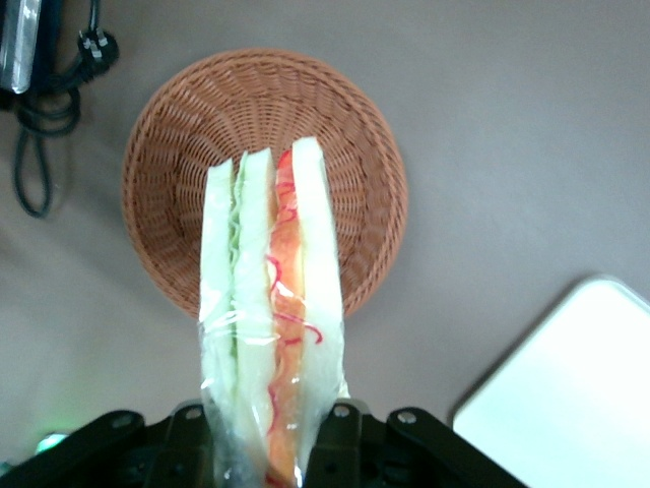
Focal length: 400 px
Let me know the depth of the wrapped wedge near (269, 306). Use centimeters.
12.4 centimeters.
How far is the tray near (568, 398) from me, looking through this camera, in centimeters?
46.8 centimeters.
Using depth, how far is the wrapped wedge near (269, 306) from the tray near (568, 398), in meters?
0.488 meters.
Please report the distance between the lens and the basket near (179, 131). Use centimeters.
41.6 centimeters.
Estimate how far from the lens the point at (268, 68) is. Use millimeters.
375 millimeters.
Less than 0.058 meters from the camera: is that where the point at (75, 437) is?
No.
